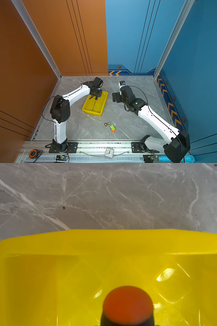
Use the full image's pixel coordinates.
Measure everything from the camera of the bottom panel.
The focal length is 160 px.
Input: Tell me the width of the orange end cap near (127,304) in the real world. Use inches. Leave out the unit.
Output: 0.8
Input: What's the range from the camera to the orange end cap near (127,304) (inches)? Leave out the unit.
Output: 2.6
